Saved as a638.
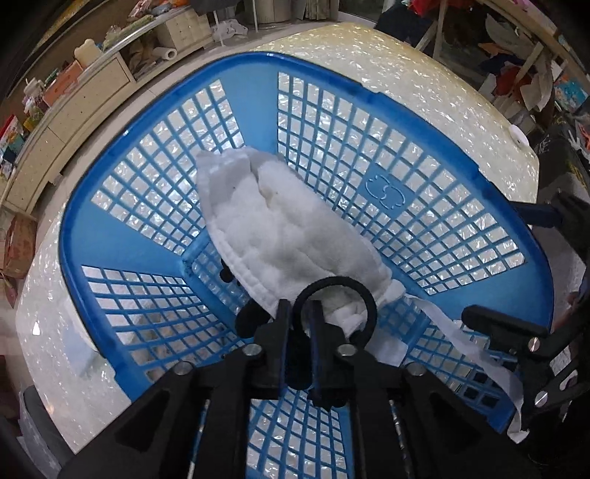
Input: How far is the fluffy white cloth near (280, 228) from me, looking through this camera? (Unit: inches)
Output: 5.3
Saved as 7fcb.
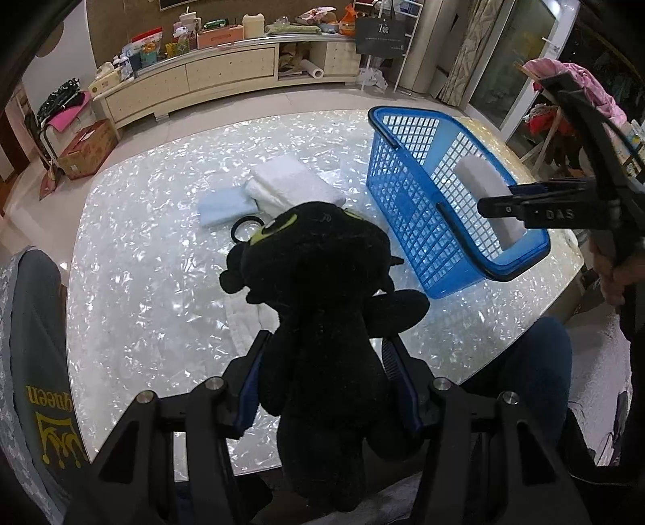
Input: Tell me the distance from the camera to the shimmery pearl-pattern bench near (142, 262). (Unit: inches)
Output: 11.1
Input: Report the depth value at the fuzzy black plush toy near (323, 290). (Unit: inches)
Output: 3.9
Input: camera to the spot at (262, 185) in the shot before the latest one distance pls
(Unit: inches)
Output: 5.8
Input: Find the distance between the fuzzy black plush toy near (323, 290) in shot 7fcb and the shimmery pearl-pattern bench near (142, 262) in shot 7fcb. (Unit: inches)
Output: 12.6
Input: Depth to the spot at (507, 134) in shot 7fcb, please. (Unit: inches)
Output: 54.7
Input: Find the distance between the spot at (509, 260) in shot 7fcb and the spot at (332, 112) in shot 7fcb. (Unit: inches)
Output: 19.2
